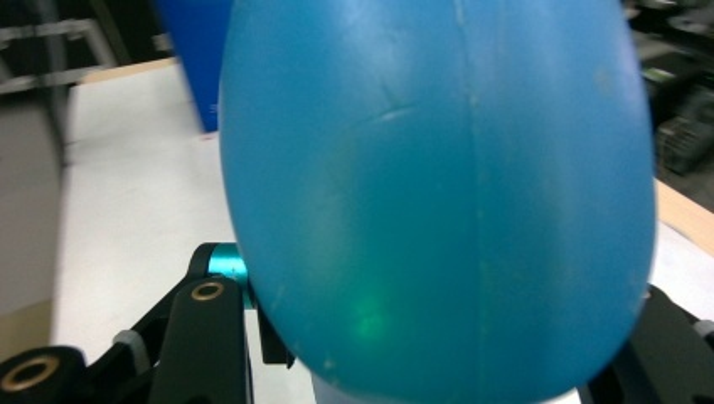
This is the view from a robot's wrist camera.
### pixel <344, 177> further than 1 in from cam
yes

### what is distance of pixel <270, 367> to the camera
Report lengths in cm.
Looks like 24.7 cm.

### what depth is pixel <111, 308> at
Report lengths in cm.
Maybe 27.8 cm.

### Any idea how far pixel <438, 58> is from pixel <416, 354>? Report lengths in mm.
I'd say 42 mm.

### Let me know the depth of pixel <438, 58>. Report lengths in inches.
About 1.9 in from the camera.

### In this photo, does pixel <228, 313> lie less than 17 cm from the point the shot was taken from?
yes

